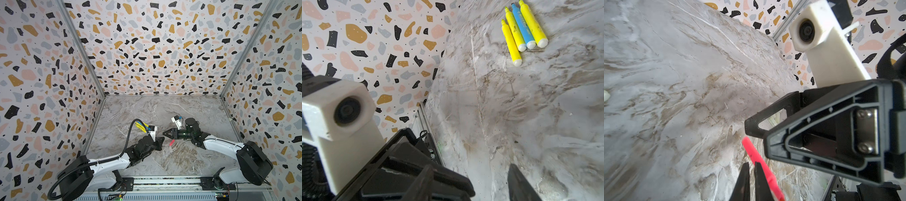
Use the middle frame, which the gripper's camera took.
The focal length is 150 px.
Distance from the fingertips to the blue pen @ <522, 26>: 249 mm.
